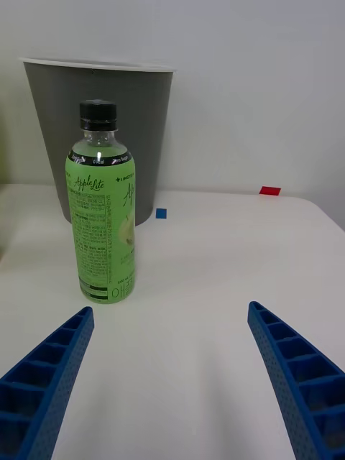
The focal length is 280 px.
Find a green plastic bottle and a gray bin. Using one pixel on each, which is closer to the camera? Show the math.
Green plastic bottle: at (103, 208), depth ≈ 25.0 cm
Gray bin: at (141, 129), depth ≈ 37.6 cm
Depths: 25.0 < 37.6
Closer: green plastic bottle
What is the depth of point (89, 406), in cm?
22.5
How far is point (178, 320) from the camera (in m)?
0.31
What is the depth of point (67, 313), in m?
0.30
